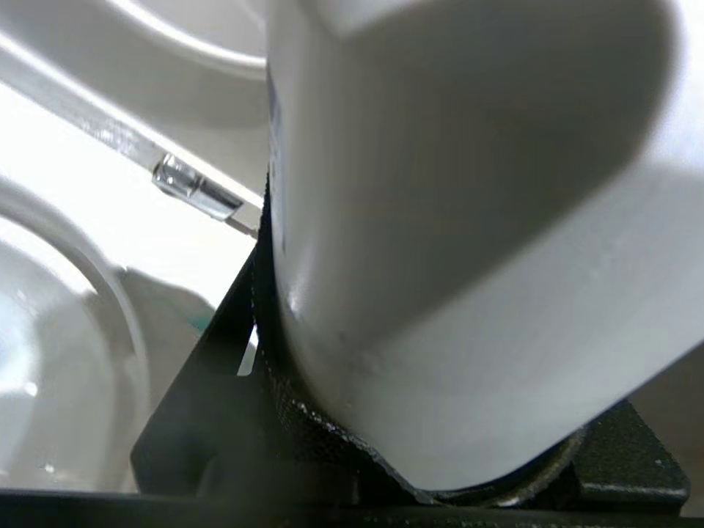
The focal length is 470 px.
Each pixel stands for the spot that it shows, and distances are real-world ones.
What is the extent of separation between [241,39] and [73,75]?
4.02 inches

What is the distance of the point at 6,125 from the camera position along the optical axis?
0.263 metres

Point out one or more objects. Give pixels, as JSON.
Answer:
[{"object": "bottle", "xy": [457, 219]}]

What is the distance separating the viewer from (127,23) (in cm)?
23.9

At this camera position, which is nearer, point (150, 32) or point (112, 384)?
point (150, 32)

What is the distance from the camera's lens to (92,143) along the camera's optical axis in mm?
292

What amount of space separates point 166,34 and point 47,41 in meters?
0.067

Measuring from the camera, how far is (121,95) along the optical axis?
269 millimetres

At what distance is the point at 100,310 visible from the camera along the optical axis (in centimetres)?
31.5

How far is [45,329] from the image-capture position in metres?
0.335

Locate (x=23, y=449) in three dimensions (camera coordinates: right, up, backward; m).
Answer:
(-0.235, -0.133, -0.329)

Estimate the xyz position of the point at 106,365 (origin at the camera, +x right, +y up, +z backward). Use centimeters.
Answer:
(-16.9, -7.0, -31.9)

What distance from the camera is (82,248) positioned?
0.297 meters

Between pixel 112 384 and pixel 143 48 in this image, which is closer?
pixel 143 48

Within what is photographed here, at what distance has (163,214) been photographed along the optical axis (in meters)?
0.318

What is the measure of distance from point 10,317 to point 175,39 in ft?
0.811

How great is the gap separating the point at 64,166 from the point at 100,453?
191 mm
